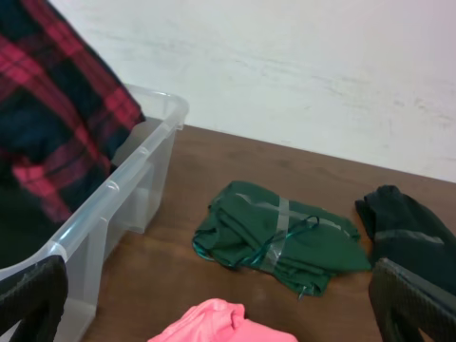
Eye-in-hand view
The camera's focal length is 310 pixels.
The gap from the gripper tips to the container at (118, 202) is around 4.8 in.
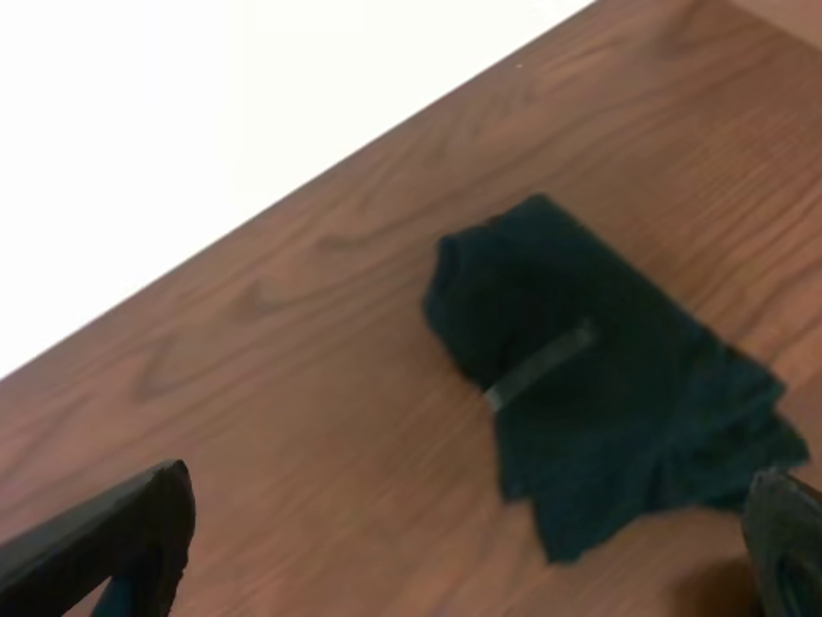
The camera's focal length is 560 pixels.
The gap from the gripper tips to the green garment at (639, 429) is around 7.9 in.
